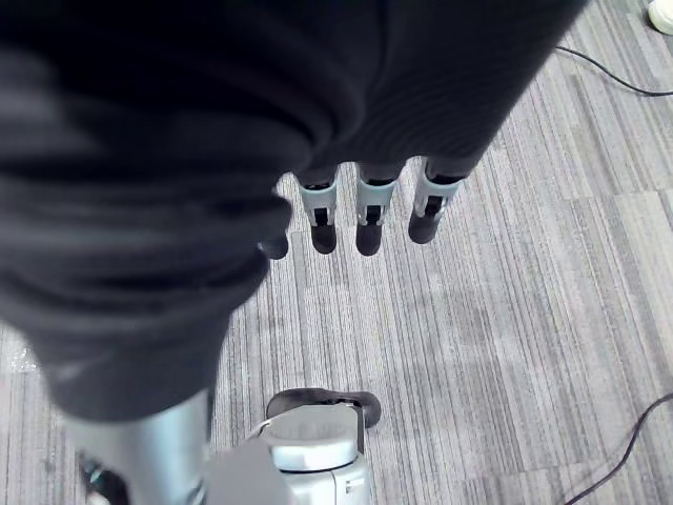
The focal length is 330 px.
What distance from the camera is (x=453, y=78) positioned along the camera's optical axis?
71 mm

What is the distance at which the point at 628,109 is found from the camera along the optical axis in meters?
0.71

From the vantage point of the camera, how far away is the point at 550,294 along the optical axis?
2.034ft

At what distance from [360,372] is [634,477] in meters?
0.49

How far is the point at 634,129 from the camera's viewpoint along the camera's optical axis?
0.70 m

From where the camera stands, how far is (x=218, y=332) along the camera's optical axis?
0.247 feet

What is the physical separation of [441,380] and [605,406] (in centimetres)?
28.5

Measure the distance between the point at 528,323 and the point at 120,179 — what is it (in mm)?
704

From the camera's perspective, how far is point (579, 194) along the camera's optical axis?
667 mm

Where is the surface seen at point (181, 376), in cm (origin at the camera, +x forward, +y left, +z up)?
(7.0, 2.9, -2.2)

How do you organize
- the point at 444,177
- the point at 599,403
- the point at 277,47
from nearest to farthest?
the point at 277,47 < the point at 444,177 < the point at 599,403

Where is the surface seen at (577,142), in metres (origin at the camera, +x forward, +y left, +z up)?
(0.696, -0.539, 0.265)

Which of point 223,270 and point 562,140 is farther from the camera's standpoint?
point 562,140

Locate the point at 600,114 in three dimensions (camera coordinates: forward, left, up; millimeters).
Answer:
(711, -603, 334)

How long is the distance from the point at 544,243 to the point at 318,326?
0.47m

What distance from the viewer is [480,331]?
1.988ft

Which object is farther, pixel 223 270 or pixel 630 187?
pixel 630 187

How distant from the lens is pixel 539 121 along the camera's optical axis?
710 millimetres

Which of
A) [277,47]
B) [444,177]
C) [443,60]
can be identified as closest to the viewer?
[277,47]

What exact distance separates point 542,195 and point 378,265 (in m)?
0.36

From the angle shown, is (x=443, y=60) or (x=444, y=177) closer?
(x=443, y=60)

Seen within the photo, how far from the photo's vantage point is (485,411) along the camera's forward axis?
0.58m

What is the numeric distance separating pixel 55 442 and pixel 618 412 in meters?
0.97
